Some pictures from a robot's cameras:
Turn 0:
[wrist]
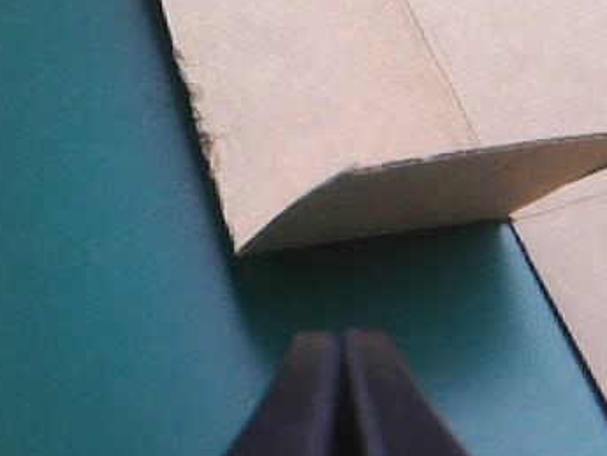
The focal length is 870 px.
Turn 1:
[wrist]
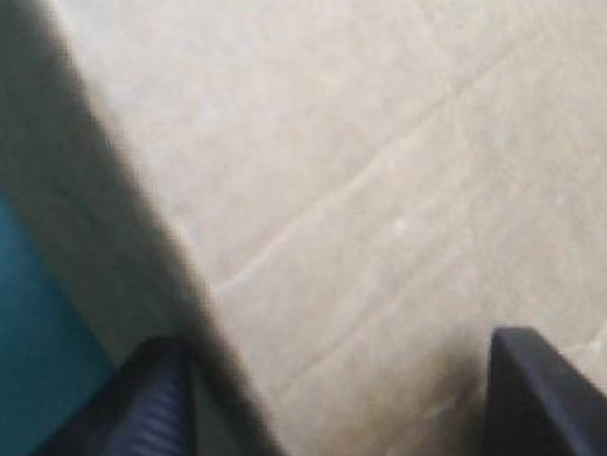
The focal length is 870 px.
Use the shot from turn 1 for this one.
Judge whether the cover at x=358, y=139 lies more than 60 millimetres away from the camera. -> yes
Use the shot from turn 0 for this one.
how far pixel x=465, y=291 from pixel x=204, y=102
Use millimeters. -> 110 millimetres
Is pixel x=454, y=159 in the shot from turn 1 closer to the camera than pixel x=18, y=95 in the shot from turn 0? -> yes
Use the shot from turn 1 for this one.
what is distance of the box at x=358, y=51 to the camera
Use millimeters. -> 118 millimetres
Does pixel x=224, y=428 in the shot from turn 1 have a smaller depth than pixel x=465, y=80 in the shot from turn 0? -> yes
